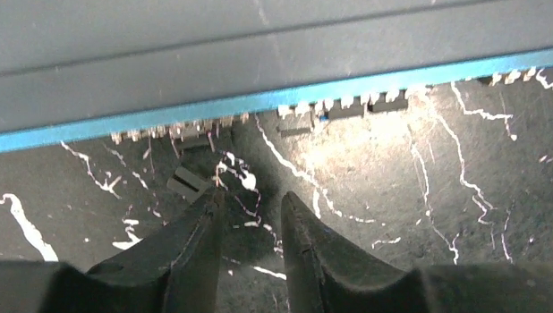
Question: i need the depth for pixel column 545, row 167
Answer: 17.3 cm

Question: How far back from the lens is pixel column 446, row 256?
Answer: 18.0 cm

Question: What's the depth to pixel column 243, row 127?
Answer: 15.4 cm

